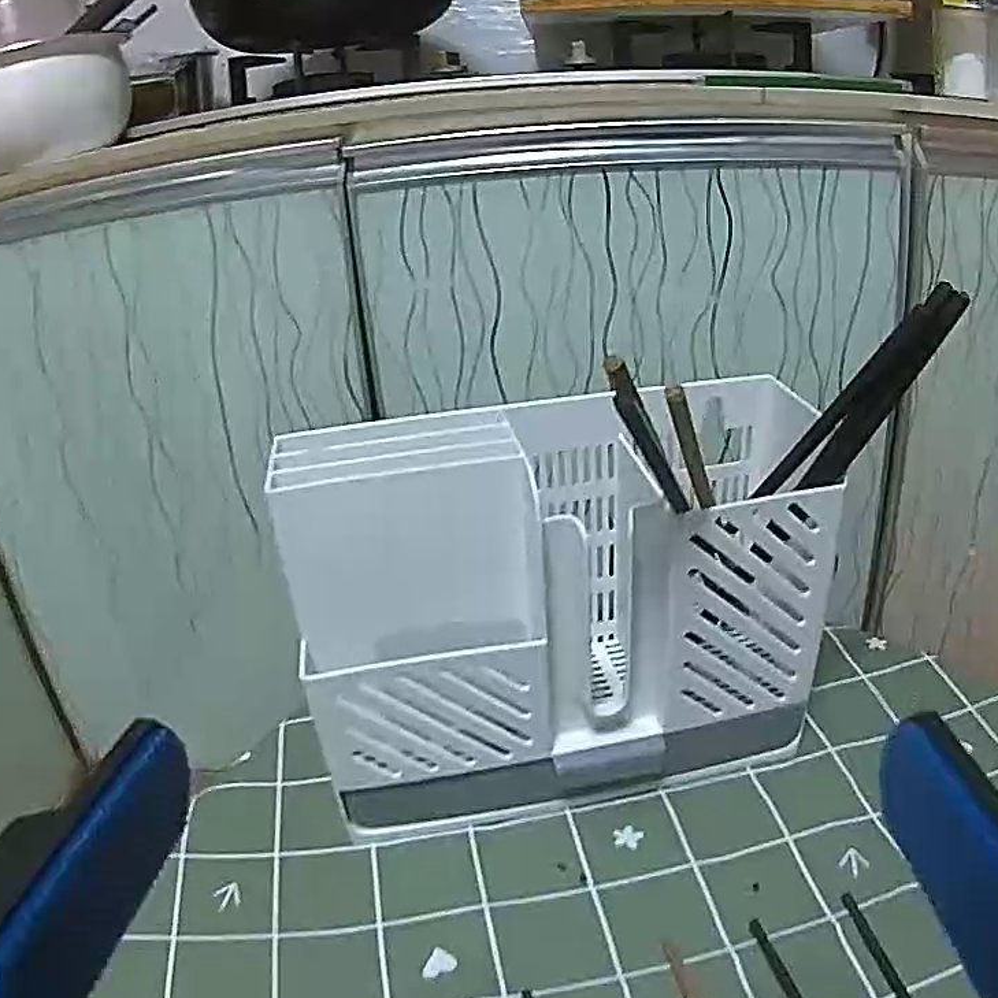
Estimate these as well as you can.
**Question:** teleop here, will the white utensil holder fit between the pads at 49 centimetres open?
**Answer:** yes

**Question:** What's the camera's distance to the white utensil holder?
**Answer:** 35.4 centimetres

